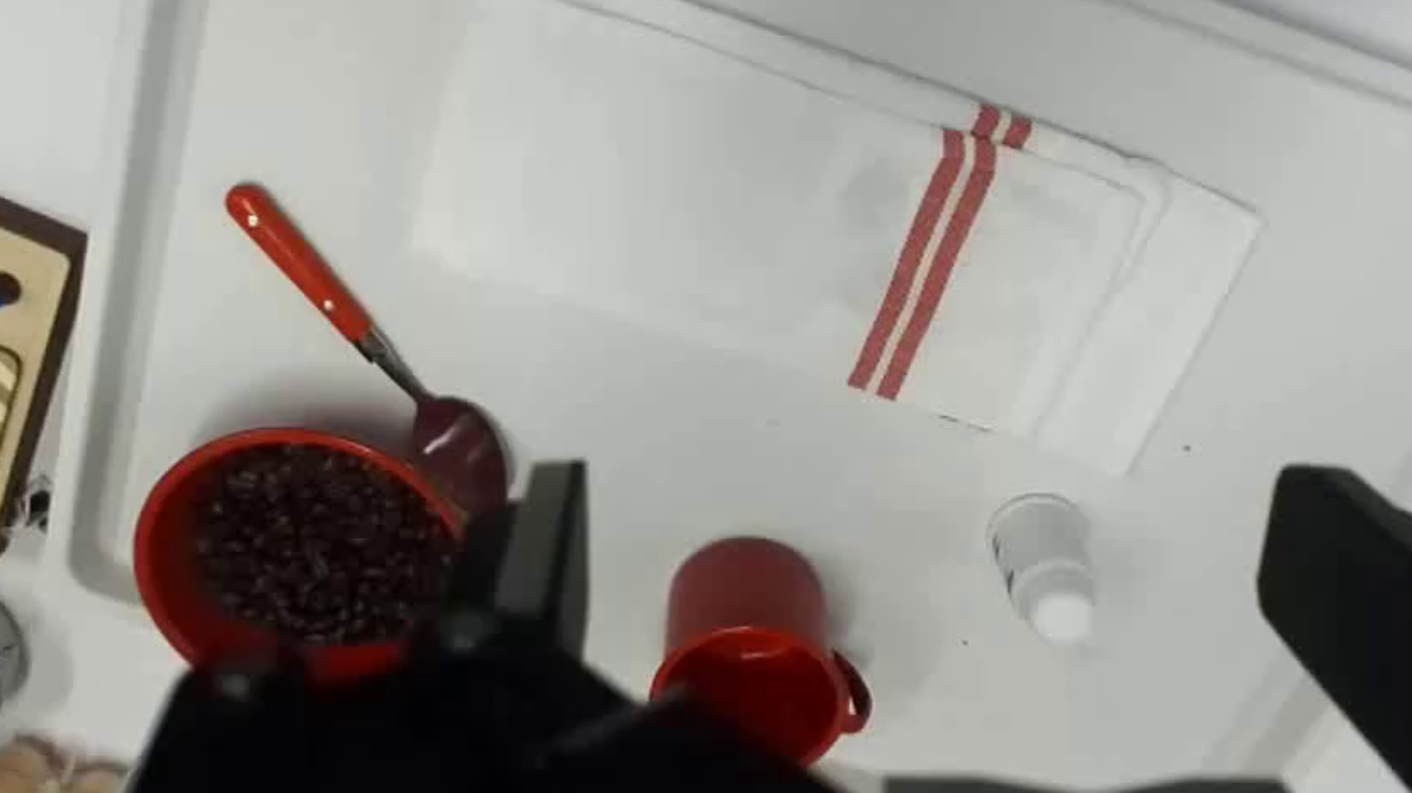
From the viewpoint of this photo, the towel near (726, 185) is 0.55 meters away.
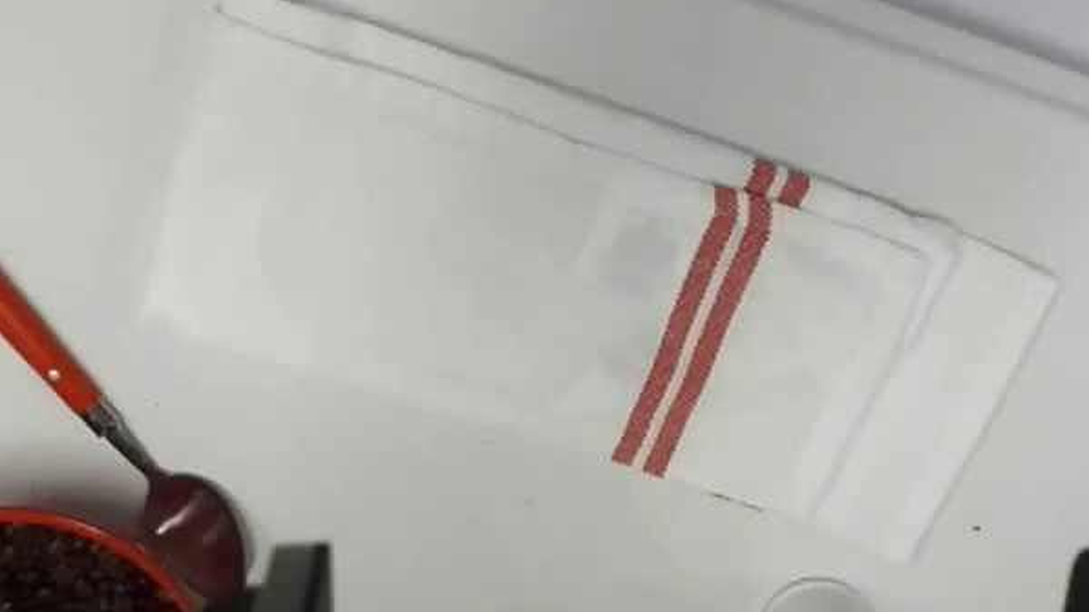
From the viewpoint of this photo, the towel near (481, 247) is 0.55 meters away.
